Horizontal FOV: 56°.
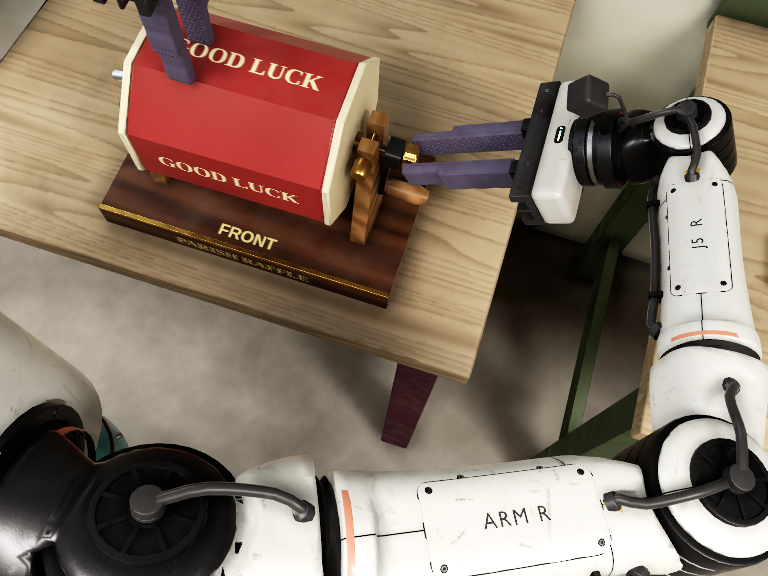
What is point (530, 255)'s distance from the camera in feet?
5.85

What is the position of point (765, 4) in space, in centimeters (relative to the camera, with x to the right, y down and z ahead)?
(53.5, -39.8, 101.6)

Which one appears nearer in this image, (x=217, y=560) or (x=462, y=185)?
(x=217, y=560)

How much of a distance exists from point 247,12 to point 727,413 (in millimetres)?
842

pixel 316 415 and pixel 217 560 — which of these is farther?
pixel 316 415

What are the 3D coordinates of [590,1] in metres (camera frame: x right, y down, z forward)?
(0.322, -0.447, 1.130)

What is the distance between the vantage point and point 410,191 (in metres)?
0.80

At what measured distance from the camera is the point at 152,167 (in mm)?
754

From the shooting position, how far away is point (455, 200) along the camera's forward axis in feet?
3.02

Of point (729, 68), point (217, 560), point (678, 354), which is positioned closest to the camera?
point (217, 560)

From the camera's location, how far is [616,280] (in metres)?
1.77

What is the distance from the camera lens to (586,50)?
1224mm

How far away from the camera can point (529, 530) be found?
1.247 feet

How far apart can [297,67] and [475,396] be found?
110.5 cm

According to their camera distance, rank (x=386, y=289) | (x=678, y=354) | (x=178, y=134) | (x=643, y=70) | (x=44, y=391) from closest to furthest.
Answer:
(x=44, y=391)
(x=678, y=354)
(x=178, y=134)
(x=386, y=289)
(x=643, y=70)

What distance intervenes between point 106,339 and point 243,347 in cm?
31.3

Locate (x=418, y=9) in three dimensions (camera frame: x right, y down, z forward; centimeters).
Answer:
(4.9, -39.7, 103.3)

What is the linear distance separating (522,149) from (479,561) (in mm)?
394

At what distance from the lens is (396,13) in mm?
1028

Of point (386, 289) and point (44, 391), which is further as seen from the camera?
point (386, 289)

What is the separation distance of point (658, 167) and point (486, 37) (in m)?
0.49

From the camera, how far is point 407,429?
1401 mm

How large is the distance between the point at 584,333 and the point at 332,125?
0.99m
